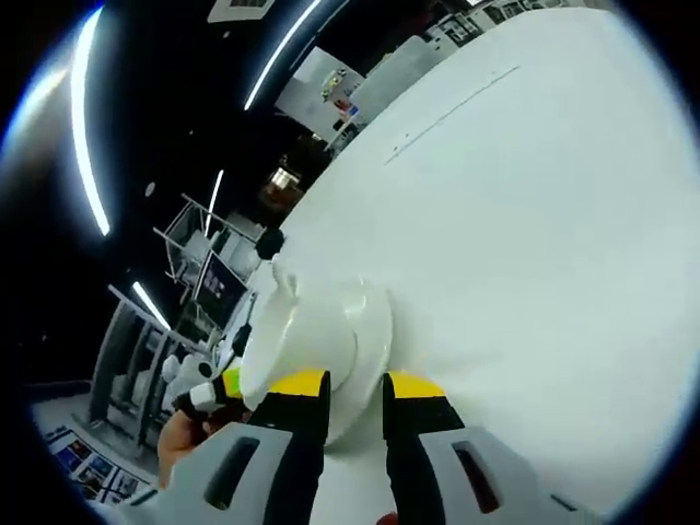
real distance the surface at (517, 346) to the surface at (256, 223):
5694 mm
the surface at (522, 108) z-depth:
145 mm
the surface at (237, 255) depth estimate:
2399 mm
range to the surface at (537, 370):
69 mm
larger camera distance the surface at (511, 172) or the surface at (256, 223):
the surface at (256, 223)
